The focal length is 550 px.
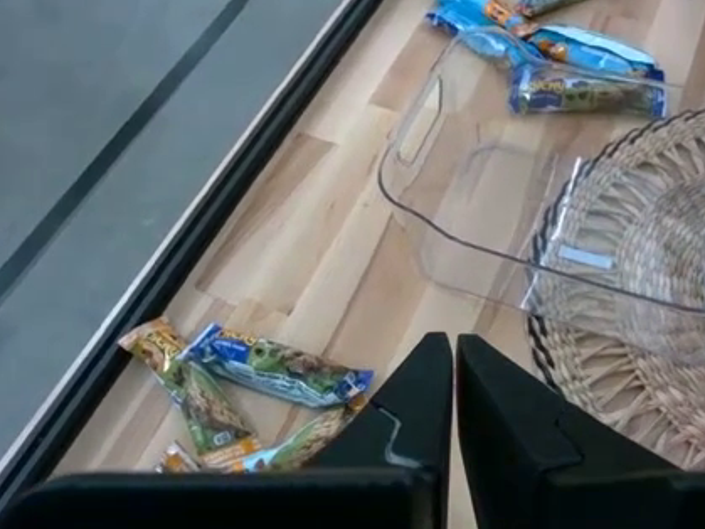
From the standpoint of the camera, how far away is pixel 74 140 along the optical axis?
1.823 metres

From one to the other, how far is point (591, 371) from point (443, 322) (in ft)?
0.348

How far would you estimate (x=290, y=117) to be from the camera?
1.678ft

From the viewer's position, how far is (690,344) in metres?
0.344

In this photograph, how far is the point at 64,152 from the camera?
1806mm

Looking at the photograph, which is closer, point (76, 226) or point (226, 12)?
point (76, 226)

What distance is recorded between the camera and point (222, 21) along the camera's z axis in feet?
6.487

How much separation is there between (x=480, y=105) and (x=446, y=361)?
0.437 m

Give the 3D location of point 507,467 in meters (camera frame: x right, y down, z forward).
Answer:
(0.019, 0.025, 0.067)

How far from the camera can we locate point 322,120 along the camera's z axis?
510 millimetres

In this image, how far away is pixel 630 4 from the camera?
1.679ft

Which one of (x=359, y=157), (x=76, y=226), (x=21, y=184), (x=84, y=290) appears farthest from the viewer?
(x=21, y=184)

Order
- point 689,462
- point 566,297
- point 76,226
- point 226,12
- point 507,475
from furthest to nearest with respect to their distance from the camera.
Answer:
point 226,12 > point 76,226 > point 566,297 > point 689,462 > point 507,475

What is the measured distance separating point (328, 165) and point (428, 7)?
0.722 feet

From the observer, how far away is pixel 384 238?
43.6 cm

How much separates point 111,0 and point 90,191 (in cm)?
92.4

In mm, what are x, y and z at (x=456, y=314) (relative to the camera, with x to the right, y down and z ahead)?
(77, 36, 393)

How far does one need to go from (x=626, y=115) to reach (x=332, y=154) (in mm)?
258

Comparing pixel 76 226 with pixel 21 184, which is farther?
pixel 21 184

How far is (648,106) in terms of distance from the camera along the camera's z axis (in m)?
0.440

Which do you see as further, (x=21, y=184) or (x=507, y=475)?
(x=21, y=184)

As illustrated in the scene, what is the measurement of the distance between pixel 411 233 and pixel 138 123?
63.20 inches

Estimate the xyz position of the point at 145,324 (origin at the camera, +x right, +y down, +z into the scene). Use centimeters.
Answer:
(-15.2, 4.4, 41.8)
